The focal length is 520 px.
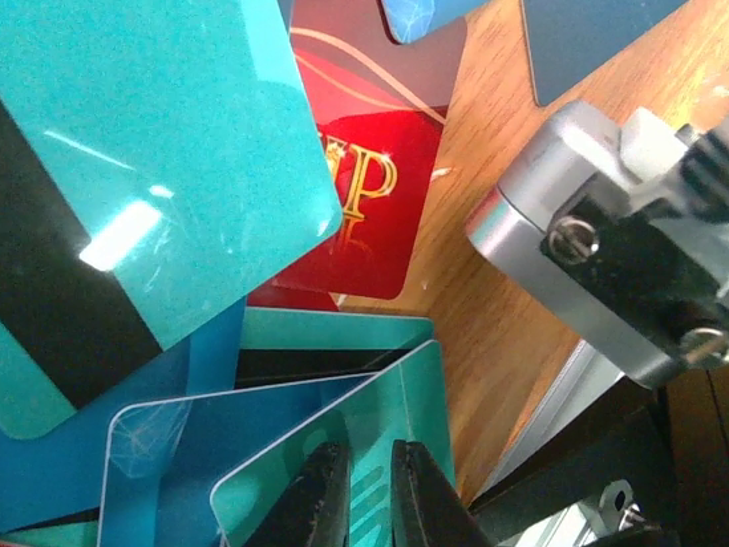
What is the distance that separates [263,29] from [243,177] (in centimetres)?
2.0

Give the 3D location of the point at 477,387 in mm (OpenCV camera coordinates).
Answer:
(28, 28, 129)

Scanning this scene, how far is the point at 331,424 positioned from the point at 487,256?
0.044 m

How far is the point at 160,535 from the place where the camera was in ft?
0.254

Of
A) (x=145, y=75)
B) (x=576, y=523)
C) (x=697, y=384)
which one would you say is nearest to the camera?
(x=145, y=75)

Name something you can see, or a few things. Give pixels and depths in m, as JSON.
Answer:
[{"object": "red gold-lettered card", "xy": [364, 197], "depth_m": 0.091}, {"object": "striped teal card", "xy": [392, 402], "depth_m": 0.106}]

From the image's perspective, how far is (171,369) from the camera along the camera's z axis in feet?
0.239

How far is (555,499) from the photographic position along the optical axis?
12.6 cm

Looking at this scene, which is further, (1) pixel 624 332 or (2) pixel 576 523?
(2) pixel 576 523

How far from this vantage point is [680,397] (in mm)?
104

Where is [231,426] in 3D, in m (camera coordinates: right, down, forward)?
(-0.021, 0.024, 0.082)

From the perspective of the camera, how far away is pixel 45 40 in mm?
54

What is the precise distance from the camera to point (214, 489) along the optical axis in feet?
0.270

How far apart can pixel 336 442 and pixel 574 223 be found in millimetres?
53

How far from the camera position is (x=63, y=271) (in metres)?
0.060

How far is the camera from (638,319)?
7.1 cm

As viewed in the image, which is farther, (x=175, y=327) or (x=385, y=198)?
(x=385, y=198)

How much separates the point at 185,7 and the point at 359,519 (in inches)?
3.81
